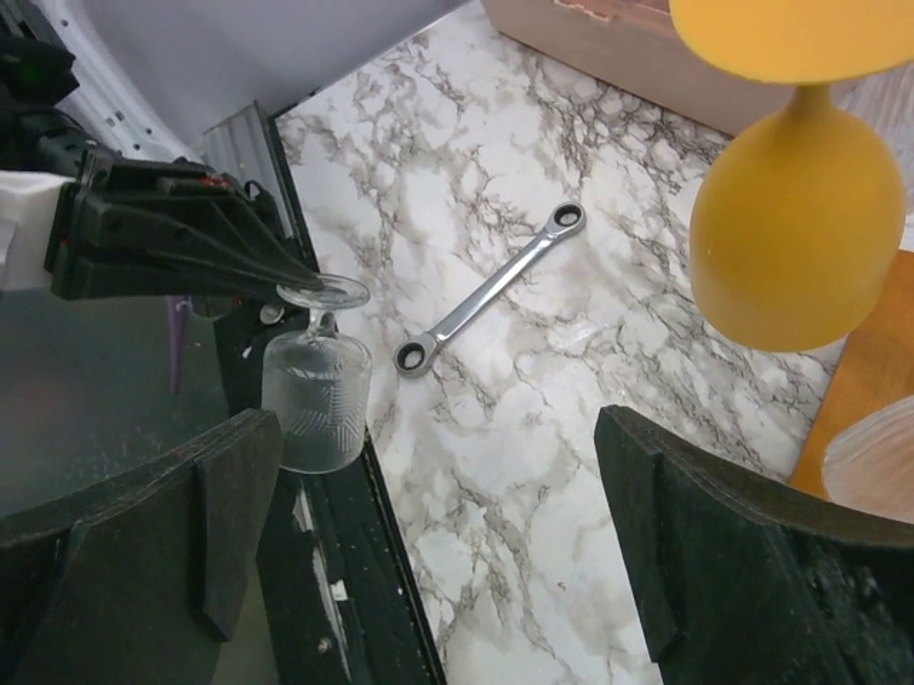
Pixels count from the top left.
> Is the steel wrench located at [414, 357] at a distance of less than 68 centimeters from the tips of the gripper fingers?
yes
